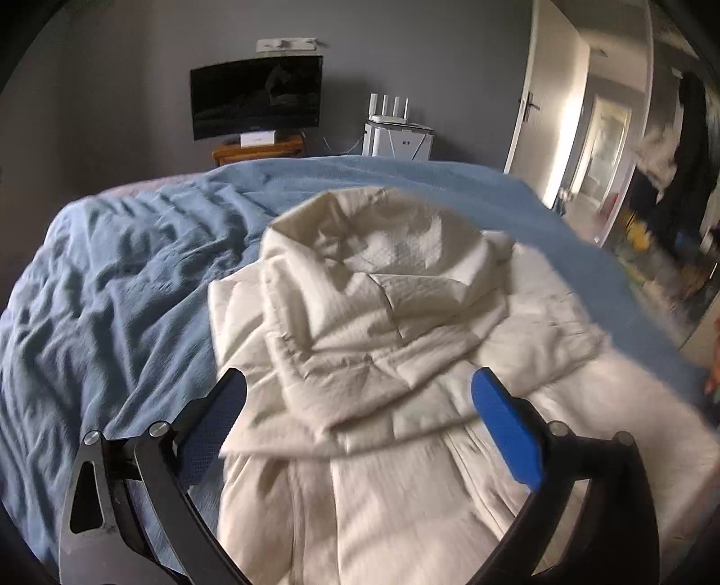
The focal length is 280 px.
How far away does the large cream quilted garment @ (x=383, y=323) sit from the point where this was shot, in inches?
Estimated at 9.0 in.

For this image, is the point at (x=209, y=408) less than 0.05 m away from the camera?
No.

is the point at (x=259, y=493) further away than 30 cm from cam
No.

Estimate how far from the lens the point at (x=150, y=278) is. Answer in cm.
Roughly 33.0 cm.

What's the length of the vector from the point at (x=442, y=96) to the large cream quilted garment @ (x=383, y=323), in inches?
Looks like 69.3 in.

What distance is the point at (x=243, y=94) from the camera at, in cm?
Around 106.1 cm.

